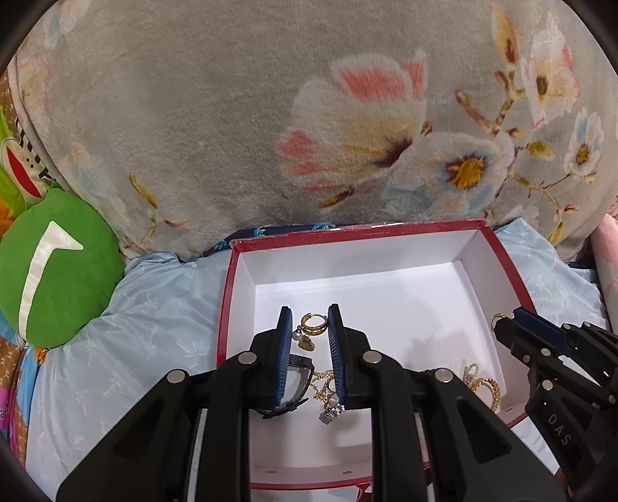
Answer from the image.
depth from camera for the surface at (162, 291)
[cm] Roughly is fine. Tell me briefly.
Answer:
Looks like 34 cm.
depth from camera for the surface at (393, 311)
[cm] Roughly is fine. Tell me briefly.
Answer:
Looks like 28 cm.
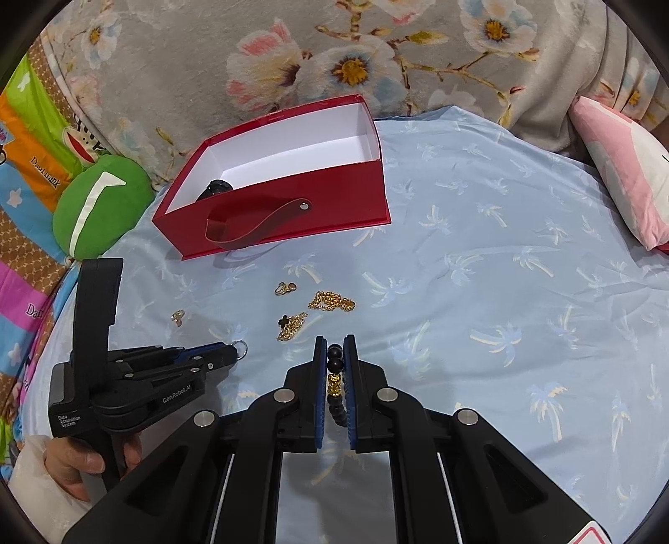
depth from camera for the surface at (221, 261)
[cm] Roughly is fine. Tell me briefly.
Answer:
Looks like 34 cm.
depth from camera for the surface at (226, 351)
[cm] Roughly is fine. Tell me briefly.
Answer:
Looks like 21 cm.
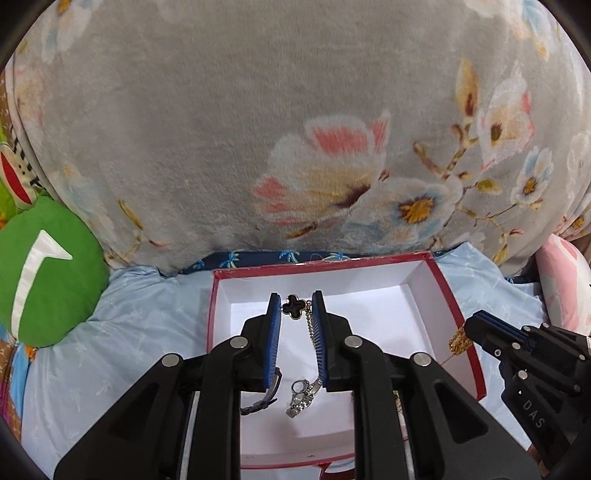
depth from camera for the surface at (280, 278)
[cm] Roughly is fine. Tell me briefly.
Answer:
Looks like 31 cm.
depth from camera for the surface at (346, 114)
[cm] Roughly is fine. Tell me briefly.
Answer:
Looks like 22 cm.
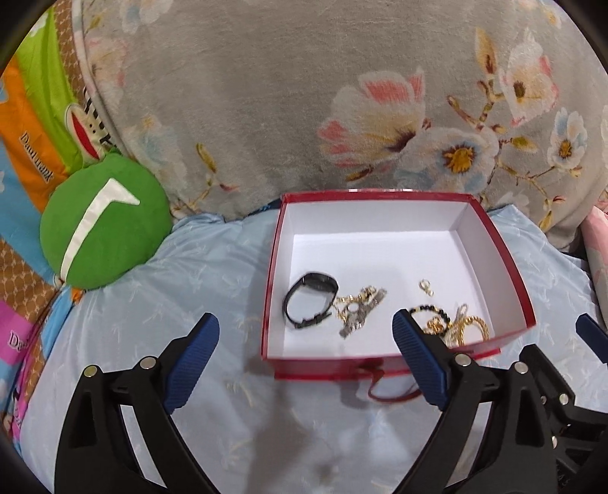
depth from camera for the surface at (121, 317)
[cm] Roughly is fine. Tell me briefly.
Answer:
Looks like 32 cm.
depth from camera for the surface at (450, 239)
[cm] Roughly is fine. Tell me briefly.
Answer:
Looks like 37 cm.
